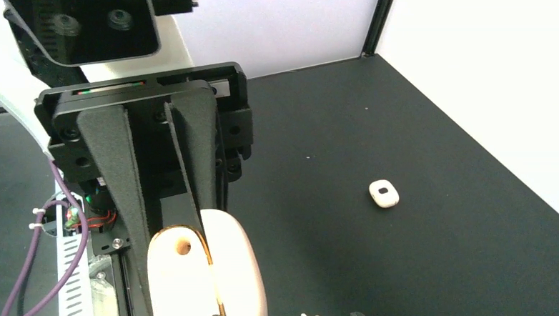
Operator: Depth of pixel (498, 170) from the viewer? Measure in centimeters. Number only.
Robot: 65.7
Operator: how much further back is pixel (44, 108) compared to the case at (230, 272)
Measure in centimeters. Number only.
Robot: 2.6
Operator: Depth estimate for pixel (510, 3), please. Measure in centimeters. Number only.
Robot: 58.3
Operator: Please compare pixel (554, 312) and pixel (165, 96) and say which is nearer to the camera.
Robot: pixel (165, 96)
